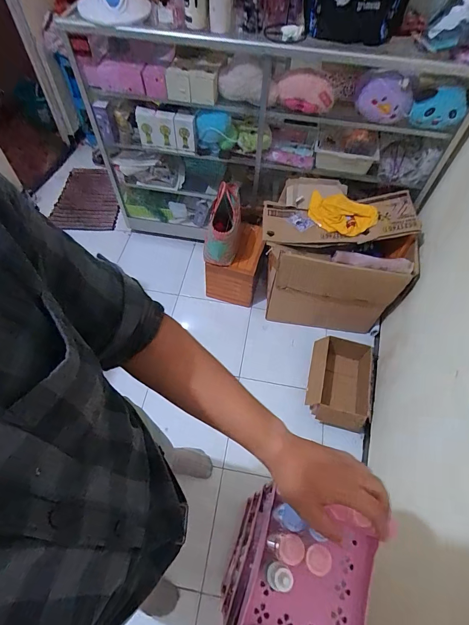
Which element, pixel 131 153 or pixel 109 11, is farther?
pixel 131 153

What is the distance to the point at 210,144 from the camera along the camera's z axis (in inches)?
54.86

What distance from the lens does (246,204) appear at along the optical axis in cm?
177.9

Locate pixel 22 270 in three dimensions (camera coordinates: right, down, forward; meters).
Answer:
(-0.158, -0.031, 0.251)

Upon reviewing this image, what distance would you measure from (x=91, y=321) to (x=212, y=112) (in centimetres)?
120.4

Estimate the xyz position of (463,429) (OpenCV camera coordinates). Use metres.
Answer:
(0.680, 0.349, 1.000)

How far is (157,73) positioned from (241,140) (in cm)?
37.6

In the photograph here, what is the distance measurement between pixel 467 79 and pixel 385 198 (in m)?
0.458

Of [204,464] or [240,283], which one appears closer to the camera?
[204,464]

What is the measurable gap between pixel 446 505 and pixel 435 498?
1.25 inches

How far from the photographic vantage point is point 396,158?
143.9 centimetres

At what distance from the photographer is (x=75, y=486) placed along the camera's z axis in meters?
0.294

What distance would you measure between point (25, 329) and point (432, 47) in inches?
56.66

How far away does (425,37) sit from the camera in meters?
1.100

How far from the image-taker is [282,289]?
1502 mm

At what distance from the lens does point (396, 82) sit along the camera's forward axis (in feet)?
3.662

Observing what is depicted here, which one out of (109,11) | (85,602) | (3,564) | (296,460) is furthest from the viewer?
(109,11)

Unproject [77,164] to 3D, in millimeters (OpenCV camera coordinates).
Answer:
(-1001, -946, 2147)

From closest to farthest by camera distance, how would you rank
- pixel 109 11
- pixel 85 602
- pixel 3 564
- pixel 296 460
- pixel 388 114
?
1. pixel 3 564
2. pixel 85 602
3. pixel 296 460
4. pixel 109 11
5. pixel 388 114

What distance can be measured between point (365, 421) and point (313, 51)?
130.7 centimetres

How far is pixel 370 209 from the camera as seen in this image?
4.586 ft

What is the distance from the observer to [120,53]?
49.10 inches

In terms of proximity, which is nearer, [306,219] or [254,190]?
[306,219]
